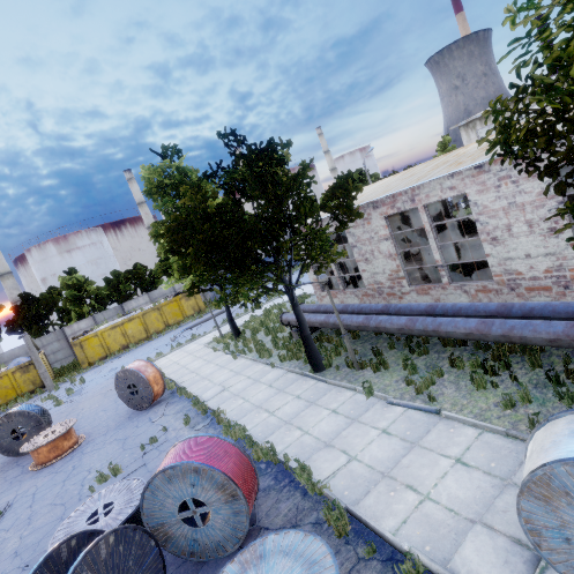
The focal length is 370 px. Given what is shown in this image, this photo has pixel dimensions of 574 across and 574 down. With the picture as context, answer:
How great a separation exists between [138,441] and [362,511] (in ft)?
32.4

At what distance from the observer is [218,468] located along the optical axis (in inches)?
276

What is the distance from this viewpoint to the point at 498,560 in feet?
17.2

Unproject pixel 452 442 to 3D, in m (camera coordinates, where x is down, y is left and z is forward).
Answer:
(3.20, -3.43, 7.70)

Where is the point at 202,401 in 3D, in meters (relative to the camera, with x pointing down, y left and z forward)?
(4.44, 3.28, 14.90)

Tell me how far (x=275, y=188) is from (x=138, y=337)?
28.5 m

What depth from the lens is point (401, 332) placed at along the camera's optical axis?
38.4 ft

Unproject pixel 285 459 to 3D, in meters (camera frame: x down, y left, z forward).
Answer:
(4.03, 0.01, 8.96)

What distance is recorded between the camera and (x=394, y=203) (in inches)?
553

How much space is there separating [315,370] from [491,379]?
5977 millimetres

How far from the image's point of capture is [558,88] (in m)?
3.33

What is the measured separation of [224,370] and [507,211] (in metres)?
13.5

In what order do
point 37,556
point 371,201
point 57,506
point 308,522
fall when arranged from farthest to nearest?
point 371,201
point 57,506
point 37,556
point 308,522

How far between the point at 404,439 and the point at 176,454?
4.88 m

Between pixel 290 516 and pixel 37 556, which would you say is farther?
pixel 37 556

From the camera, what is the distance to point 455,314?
432 inches

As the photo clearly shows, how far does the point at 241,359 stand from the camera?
18485mm

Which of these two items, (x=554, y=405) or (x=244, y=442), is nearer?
(x=554, y=405)

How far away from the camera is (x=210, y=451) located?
24.1ft

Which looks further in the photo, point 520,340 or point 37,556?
point 37,556

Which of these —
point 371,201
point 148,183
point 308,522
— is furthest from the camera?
point 148,183

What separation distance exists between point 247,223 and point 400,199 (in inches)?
263

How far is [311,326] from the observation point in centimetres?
1637
